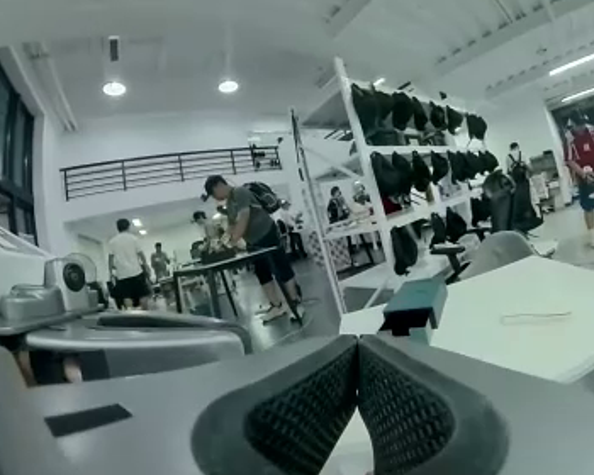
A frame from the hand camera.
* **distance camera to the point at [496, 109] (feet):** 12.8
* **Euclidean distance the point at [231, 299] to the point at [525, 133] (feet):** 19.4
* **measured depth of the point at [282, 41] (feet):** 7.3
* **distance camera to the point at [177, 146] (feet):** 21.7
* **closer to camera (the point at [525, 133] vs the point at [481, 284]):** point at [481, 284]
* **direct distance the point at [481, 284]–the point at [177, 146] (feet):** 24.5
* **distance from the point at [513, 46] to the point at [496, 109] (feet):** 6.3
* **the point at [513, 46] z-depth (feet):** 7.4
